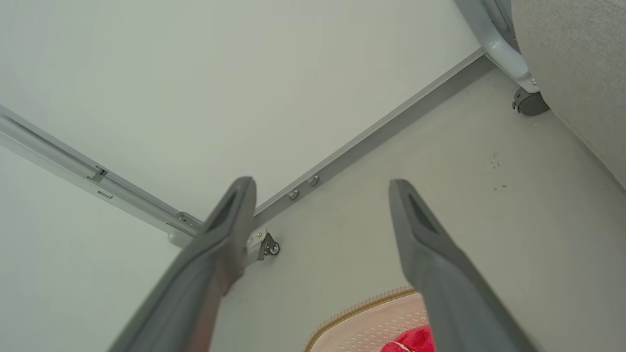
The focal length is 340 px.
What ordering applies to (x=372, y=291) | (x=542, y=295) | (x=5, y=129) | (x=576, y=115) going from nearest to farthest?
(x=576, y=115) < (x=542, y=295) < (x=372, y=291) < (x=5, y=129)

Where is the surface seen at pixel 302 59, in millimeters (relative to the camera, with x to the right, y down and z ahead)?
(-23, -260, 736)

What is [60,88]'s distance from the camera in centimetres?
76.4

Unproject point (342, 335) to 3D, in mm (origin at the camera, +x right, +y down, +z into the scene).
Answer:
(45, 244, 520)

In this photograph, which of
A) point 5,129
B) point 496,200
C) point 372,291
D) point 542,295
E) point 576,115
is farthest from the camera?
point 5,129

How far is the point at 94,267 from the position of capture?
29.56 inches

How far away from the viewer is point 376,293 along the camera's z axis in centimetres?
66.4

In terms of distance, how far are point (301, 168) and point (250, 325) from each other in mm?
434

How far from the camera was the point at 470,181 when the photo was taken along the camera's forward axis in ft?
2.126

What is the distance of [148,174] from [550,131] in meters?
0.964

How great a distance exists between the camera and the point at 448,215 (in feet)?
2.097

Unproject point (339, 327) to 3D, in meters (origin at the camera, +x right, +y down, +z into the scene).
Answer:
(0.040, 0.228, 0.512)

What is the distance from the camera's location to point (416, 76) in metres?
0.765

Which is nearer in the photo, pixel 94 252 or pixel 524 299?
pixel 524 299

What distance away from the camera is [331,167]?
102.7 cm

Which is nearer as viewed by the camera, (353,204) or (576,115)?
(576,115)

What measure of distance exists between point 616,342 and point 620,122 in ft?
0.914

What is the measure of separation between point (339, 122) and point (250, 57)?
0.268 m

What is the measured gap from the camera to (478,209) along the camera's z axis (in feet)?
1.975

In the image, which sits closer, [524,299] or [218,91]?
[524,299]

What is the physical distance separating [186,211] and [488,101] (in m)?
0.888

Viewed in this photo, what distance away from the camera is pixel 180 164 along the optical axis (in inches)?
36.48

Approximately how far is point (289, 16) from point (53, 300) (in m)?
0.750
